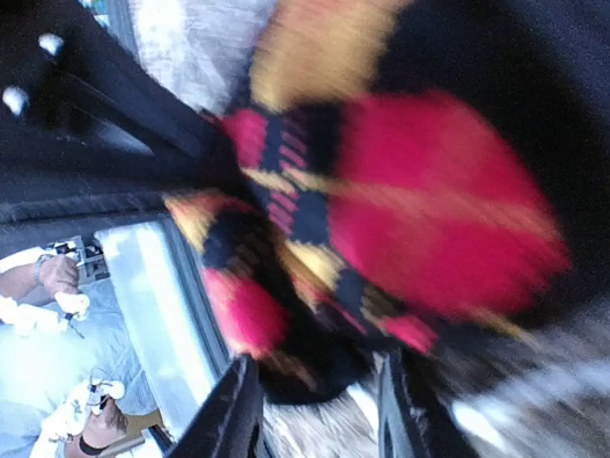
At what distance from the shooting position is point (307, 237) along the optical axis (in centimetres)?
9.1

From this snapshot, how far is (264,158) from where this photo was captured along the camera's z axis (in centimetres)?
9.7

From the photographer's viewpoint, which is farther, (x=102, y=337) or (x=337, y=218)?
(x=102, y=337)

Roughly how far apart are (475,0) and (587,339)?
57mm

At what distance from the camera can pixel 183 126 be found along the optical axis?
4.06 inches

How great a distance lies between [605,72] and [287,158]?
2.63 inches

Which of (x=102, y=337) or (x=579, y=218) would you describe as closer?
(x=579, y=218)

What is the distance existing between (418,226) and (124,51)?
0.090m

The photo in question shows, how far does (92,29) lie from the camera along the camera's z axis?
0.089 meters

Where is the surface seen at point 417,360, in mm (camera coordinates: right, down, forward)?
(25, 30, 84)

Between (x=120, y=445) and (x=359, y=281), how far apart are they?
0.989 metres

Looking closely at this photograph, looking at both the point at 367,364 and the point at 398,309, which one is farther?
the point at 367,364

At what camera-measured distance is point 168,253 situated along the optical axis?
24.1cm

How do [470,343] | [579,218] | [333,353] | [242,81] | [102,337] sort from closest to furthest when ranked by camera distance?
[579,218], [470,343], [333,353], [242,81], [102,337]

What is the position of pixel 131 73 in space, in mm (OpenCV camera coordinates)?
(-47, -42, 96)

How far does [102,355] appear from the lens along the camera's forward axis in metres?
0.851

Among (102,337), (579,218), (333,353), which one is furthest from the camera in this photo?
(102,337)

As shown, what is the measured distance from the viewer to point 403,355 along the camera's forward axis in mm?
73

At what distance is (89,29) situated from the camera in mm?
88

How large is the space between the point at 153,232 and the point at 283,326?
0.183 metres

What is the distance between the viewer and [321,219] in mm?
85

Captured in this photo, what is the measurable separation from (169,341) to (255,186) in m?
0.247

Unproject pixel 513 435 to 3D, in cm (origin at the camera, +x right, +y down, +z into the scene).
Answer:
(4.2, 4.2, 6.5)
